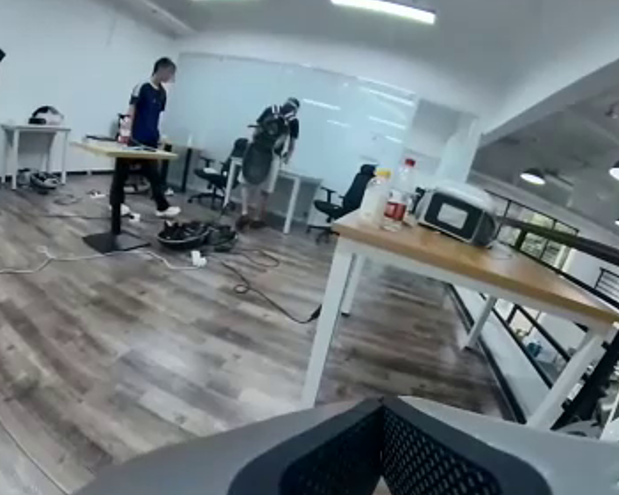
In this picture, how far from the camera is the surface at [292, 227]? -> 387.2 cm
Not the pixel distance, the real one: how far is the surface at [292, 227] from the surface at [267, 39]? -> 315.4 cm
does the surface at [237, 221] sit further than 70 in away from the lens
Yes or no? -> yes
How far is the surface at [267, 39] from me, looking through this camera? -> 394.3 cm
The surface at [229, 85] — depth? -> 429.5 cm
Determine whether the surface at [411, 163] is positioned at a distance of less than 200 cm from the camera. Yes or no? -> yes
